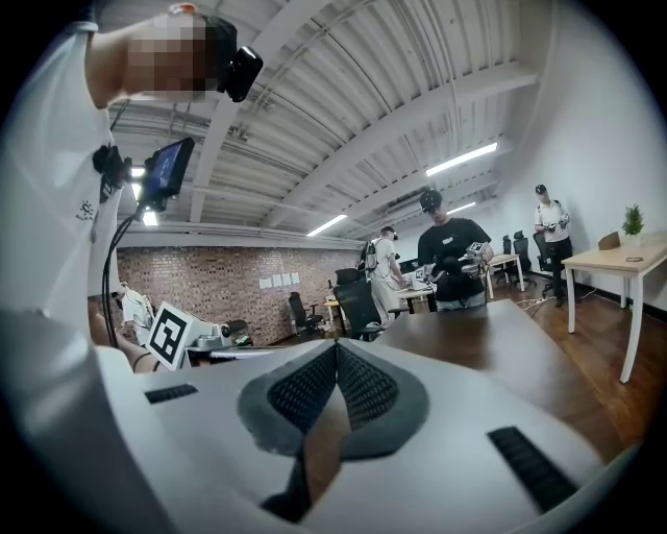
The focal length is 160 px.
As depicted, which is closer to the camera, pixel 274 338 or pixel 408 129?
pixel 408 129

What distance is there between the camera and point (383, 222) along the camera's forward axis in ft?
15.432

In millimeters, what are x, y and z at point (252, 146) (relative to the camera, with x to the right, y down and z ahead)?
(-1065, -1523, 1621)

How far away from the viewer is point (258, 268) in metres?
3.566

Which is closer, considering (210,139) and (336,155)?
(210,139)

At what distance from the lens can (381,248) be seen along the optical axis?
6.719 feet

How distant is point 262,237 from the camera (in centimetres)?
369.8

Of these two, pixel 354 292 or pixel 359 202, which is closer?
pixel 354 292

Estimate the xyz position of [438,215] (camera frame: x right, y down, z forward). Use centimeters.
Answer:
(72.8, -34.5, 97.1)

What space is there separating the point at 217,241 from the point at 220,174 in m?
1.548

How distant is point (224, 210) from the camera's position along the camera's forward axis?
108.46 inches

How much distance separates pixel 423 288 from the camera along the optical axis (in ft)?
6.574

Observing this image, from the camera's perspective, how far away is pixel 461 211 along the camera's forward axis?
394.3cm

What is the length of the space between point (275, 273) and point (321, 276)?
160.0 cm

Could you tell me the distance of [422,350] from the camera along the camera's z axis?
0.569 meters

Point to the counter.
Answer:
[501, 344]

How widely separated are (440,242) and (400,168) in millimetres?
2432

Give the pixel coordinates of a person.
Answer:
[452, 256]

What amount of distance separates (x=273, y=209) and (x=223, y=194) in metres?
1.471
